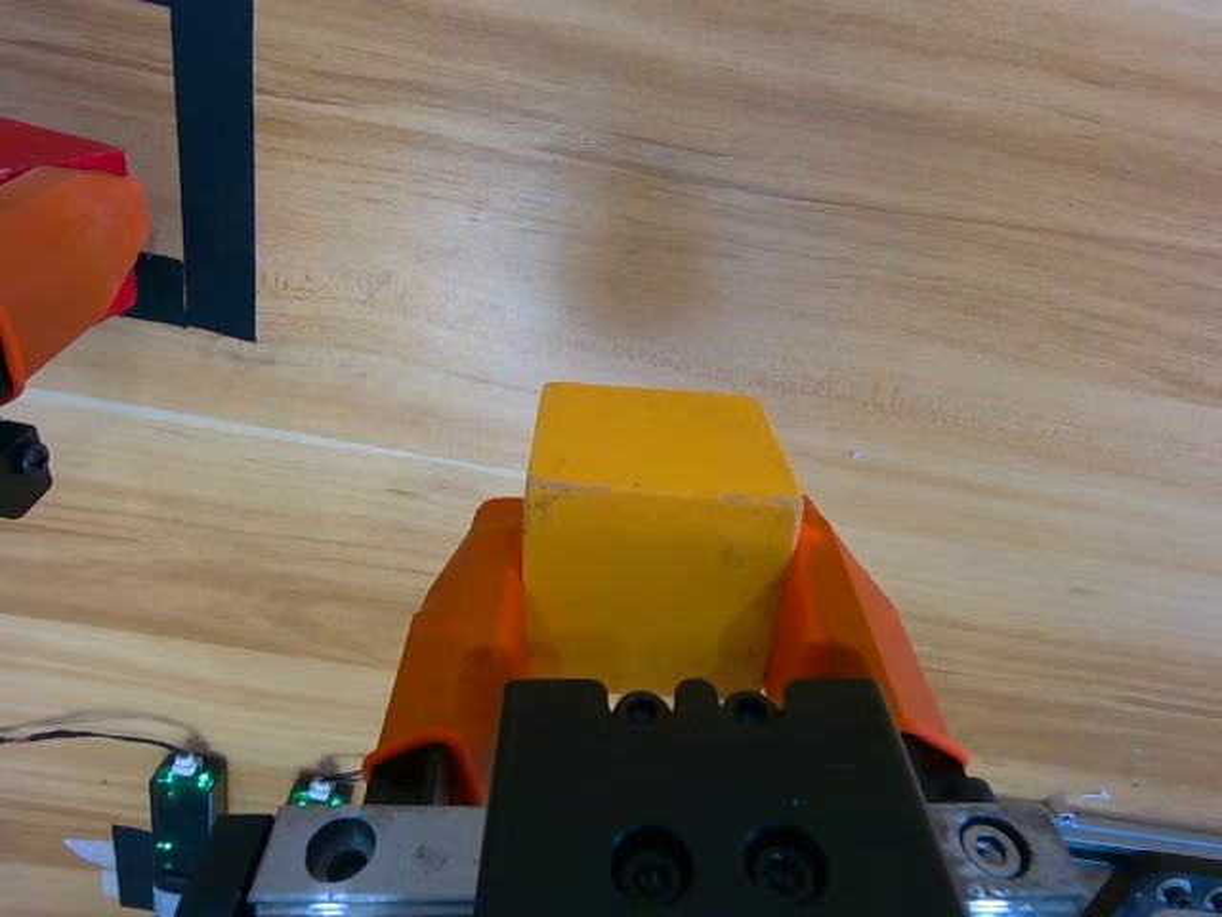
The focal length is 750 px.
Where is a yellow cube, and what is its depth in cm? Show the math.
Position in the image: (663, 497)
Edges: (526, 532), (792, 551)
Apparent size = √((792 − 526)² + (551 − 532)²) = 267 px
Physical size ≈ 4.1 cm
Distance from the camera = focal length × physical size / apparent size = 750 × 4.1 / 267 = 11.5 cm
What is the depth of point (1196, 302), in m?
0.21
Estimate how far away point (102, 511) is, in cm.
24.7
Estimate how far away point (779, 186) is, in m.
0.20
